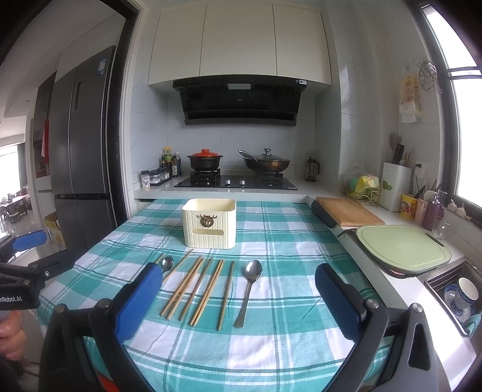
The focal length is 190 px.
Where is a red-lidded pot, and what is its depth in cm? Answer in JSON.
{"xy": [205, 161], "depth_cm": 119.1}
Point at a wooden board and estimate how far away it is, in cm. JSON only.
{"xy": [347, 213], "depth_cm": 64.6}
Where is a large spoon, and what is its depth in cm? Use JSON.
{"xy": [253, 268], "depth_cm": 44.8}
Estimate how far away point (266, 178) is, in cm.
120.2
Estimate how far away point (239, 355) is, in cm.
23.4
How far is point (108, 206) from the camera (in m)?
1.005
